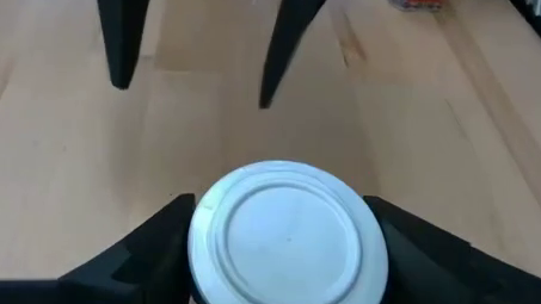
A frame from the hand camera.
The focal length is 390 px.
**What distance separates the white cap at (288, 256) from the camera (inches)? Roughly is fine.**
I'd say 3in.

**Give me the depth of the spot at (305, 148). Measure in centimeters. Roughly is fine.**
I'd say 24cm.

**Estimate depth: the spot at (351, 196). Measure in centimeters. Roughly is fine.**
About 9cm.

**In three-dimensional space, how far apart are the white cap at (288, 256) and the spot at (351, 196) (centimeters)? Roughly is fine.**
About 2cm, straight-line.

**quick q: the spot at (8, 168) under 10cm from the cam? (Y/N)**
N

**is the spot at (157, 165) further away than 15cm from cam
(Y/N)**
Y

